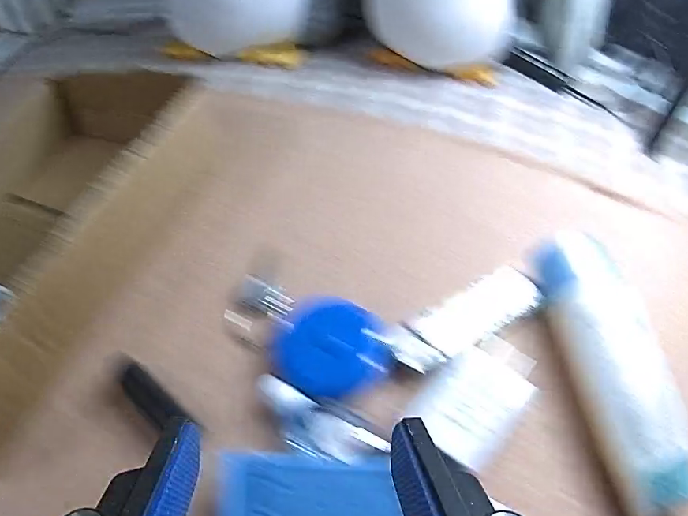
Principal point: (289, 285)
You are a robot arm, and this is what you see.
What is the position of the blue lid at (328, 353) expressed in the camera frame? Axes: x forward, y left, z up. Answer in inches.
(8.6, -0.6, -0.8)

